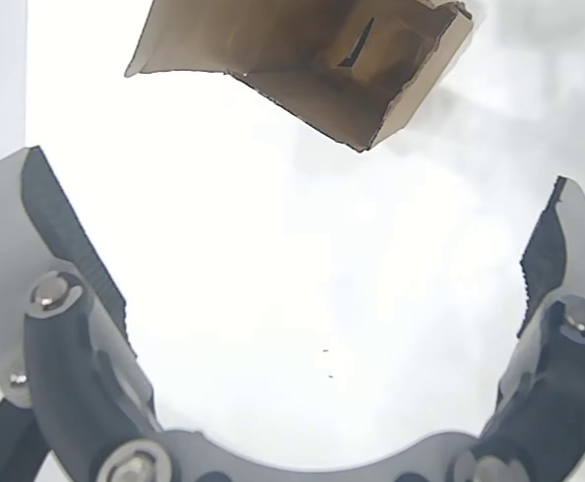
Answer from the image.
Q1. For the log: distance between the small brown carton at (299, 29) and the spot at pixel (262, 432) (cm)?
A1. roughly 35.5 centimeters

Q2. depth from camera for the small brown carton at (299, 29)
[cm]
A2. It's 25.7 centimeters away.

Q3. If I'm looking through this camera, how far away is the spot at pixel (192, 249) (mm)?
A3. The camera is 417 millimeters from the spot at pixel (192, 249).

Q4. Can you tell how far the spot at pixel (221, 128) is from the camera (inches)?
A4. Depth: 14.3 inches.

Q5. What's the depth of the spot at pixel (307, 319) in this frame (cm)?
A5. Approximately 39.1 centimeters.

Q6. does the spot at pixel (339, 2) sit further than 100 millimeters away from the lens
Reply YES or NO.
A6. YES

